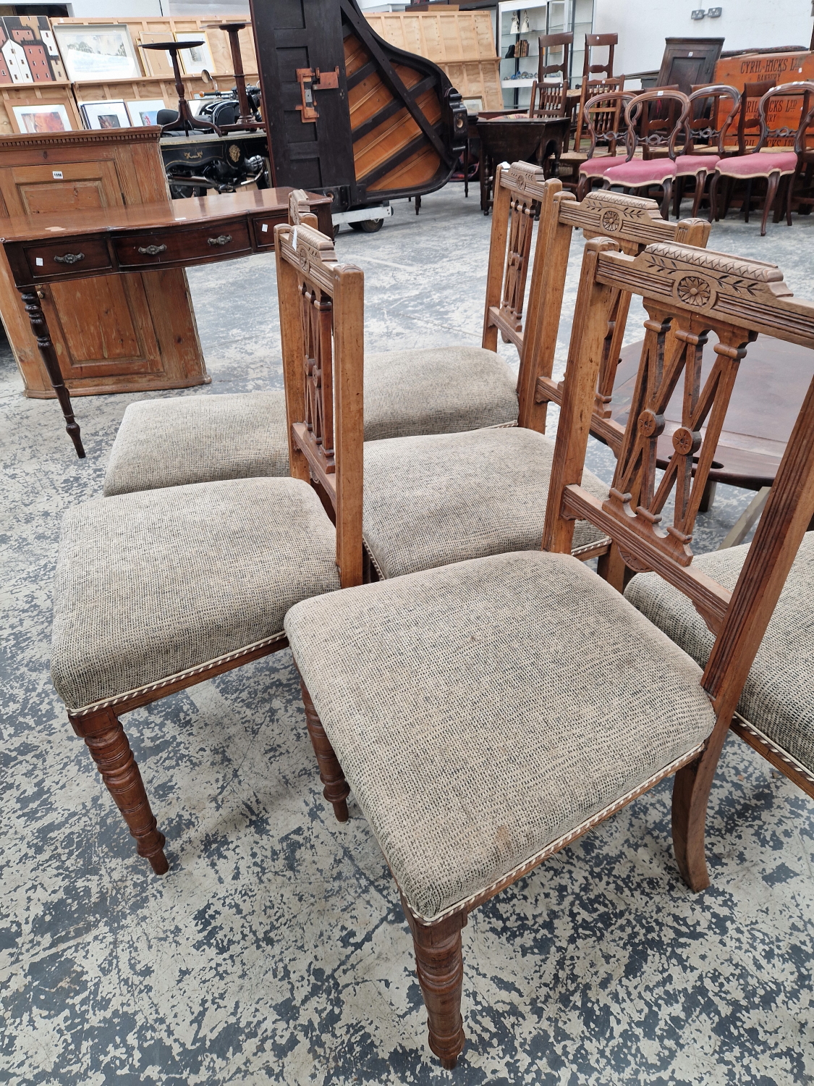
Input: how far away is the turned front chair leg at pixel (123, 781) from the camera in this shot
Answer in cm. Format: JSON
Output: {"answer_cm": 123.3}
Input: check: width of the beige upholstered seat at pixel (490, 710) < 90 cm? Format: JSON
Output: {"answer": true}
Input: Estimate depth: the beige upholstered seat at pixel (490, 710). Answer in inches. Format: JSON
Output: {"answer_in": 39.6}
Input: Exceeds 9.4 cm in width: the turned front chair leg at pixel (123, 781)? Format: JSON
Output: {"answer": false}
